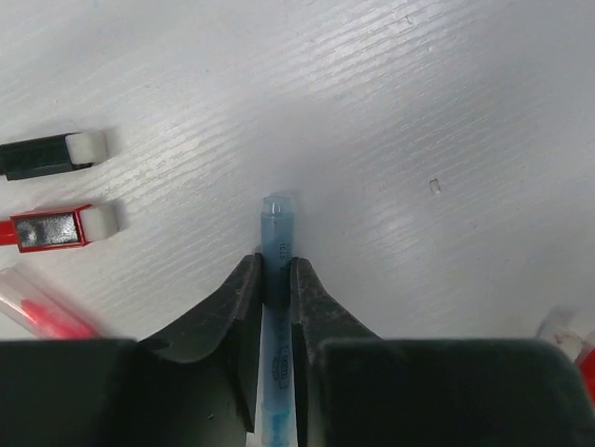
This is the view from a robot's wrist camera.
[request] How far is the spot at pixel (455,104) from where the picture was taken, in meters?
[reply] 0.137m.
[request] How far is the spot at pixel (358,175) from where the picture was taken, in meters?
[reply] 0.142m.
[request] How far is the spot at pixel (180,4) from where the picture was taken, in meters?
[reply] 0.129m.
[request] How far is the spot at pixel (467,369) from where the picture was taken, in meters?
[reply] 0.033m.
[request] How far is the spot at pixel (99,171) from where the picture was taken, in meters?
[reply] 0.142m.
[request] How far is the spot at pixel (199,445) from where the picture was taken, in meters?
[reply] 0.063m.
